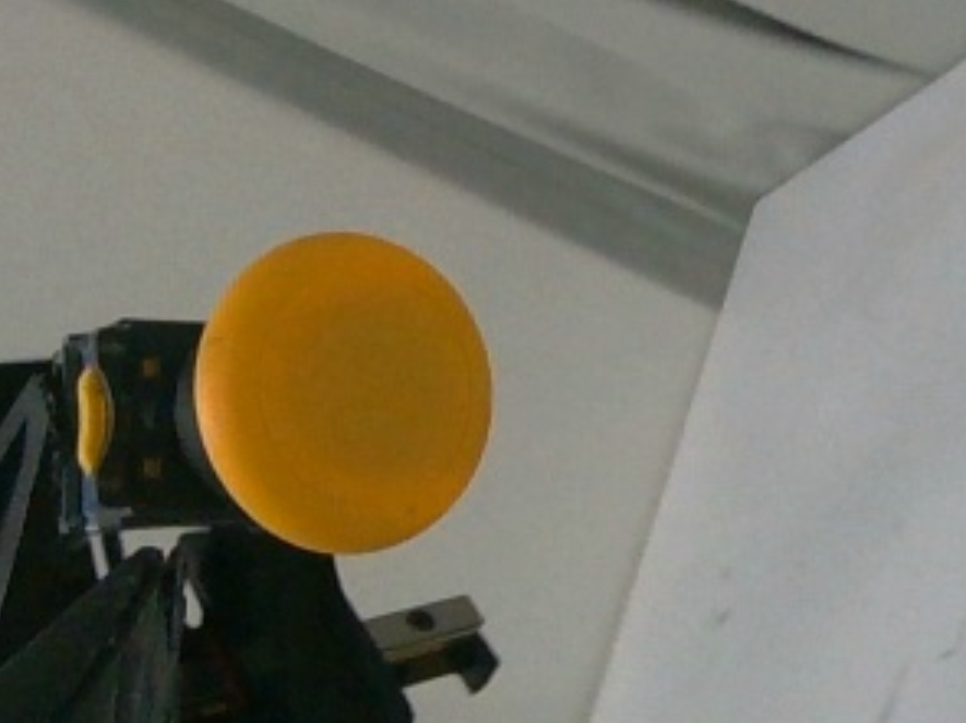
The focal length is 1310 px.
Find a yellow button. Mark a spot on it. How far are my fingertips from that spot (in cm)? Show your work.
Where the fingertips would meet: at (658, 553), depth ≈ 10.0 cm
Yellow button: at (345, 407), depth ≈ 14.2 cm
Ahead = object depth − fingertip depth = 14.2 − 10.0 = 4.2 cm
Right of the fingertips ≈ -3.1 cm
Down from the fingertips ≈ -0.7 cm
Distance = √(ahead² + right² + down²) = √(4.2² + (-3.1)² + (-0.7)²) = 5.3 cm
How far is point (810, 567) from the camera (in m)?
0.696
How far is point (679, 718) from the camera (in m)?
0.773
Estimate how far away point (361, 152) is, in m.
0.945
